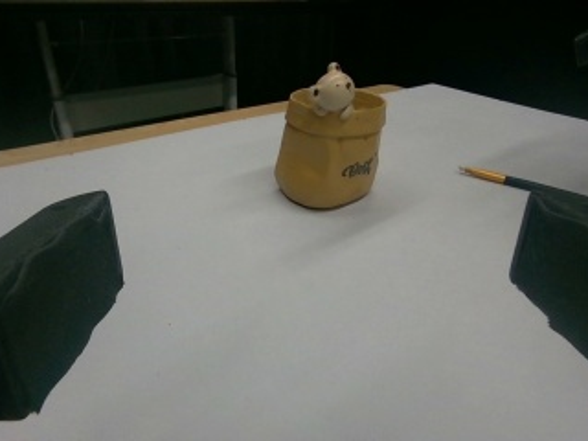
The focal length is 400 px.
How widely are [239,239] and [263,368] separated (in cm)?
10.8

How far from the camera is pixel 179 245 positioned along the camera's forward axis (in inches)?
10.60

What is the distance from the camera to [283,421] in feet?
0.546

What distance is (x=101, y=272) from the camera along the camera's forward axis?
0.259 ft

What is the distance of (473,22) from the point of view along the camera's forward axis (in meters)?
1.066

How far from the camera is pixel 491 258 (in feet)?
0.896

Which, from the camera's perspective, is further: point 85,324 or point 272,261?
point 272,261

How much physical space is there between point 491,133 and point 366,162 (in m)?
0.275

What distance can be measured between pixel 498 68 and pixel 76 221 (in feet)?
3.849

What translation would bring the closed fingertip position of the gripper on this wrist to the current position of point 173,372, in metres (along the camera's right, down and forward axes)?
(-0.059, 0.075, 0.076)

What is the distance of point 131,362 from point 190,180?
0.641 feet

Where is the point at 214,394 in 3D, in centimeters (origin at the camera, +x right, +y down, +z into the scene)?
(-3.5, 7.7, 17.5)

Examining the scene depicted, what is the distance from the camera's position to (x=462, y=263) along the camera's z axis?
10.48 inches

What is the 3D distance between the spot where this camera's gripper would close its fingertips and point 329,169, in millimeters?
192

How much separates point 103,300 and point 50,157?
1.312ft

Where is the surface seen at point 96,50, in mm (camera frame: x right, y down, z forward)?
(-884, -761, 1763)

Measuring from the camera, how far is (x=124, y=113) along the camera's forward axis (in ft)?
5.573

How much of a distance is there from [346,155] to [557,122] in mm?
421

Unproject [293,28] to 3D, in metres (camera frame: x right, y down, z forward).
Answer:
(-0.006, -1.179, 2.442)

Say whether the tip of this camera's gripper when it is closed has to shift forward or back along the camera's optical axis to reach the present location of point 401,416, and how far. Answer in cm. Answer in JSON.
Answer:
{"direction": "forward", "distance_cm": 6.4}

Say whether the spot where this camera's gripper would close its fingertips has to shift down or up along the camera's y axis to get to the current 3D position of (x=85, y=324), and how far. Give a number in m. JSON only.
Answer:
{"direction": "down", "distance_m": 0.024}

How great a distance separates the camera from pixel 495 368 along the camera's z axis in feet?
0.640

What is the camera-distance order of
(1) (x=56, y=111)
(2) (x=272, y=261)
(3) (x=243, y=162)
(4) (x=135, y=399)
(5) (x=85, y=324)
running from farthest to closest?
(1) (x=56, y=111), (3) (x=243, y=162), (2) (x=272, y=261), (4) (x=135, y=399), (5) (x=85, y=324)

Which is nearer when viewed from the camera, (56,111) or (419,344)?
(419,344)

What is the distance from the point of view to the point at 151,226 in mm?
286

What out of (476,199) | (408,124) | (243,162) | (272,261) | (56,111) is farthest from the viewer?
(56,111)

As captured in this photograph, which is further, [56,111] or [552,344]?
[56,111]
